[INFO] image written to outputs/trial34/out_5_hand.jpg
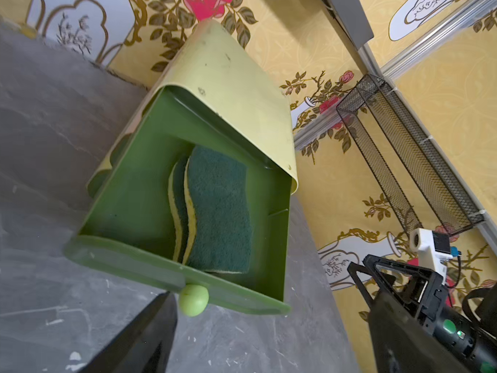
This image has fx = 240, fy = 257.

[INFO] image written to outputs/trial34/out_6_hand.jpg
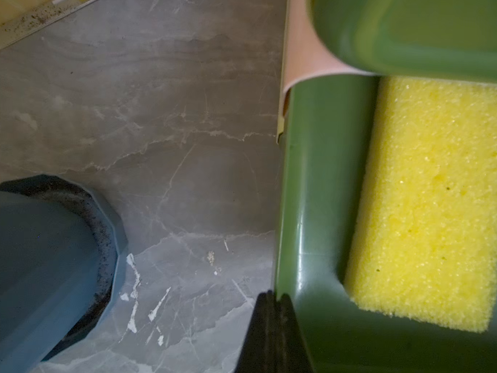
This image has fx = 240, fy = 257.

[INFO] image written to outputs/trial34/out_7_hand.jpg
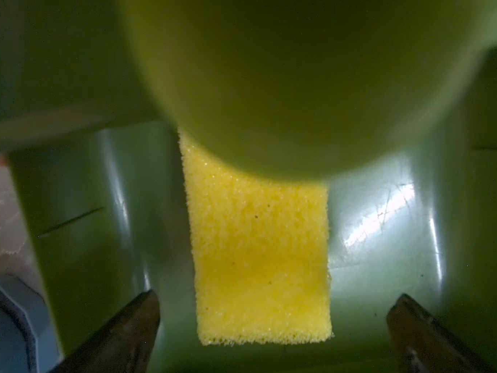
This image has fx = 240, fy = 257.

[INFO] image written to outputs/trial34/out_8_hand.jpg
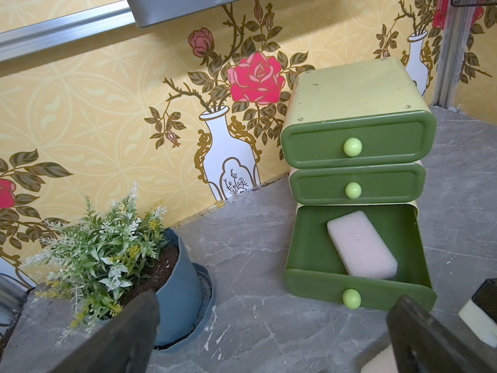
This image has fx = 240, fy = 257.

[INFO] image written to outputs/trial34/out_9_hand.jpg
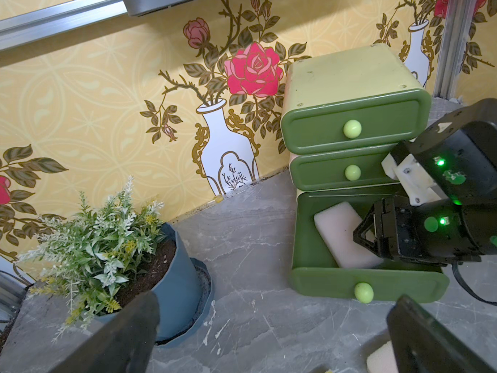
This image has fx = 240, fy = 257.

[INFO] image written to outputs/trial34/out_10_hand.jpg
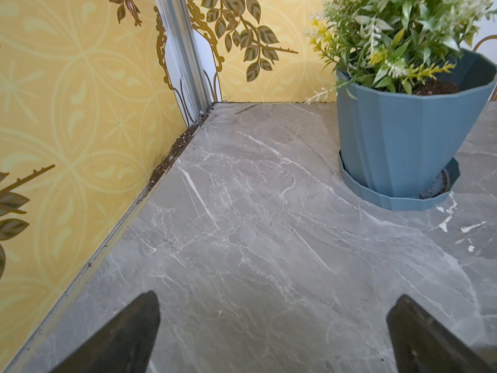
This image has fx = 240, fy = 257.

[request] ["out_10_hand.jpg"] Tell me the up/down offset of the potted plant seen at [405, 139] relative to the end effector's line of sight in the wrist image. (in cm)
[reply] Up by 1.5 cm
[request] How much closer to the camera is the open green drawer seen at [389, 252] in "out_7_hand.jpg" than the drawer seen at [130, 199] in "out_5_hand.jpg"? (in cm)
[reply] 7.6 cm
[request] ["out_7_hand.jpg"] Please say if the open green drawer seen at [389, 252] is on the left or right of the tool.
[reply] Right
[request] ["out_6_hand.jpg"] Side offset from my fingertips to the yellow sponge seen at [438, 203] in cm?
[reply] Right by 8.5 cm
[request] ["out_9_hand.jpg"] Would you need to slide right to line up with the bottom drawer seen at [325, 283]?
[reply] Yep
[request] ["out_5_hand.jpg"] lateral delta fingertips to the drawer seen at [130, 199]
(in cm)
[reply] Left by 12.4 cm
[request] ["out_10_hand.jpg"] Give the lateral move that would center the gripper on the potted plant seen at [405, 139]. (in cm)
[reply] Right by 11.7 cm
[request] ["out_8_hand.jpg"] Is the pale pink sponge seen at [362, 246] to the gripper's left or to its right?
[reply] Right
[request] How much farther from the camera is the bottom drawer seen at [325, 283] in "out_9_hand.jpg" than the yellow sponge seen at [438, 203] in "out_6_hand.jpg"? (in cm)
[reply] 18.4 cm
